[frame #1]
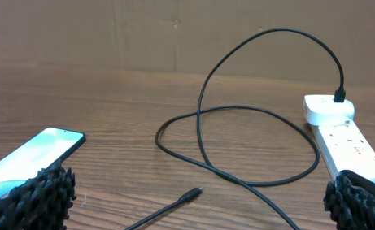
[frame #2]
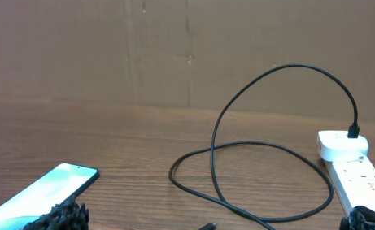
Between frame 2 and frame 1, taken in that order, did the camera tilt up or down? down
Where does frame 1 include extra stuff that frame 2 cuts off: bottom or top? bottom
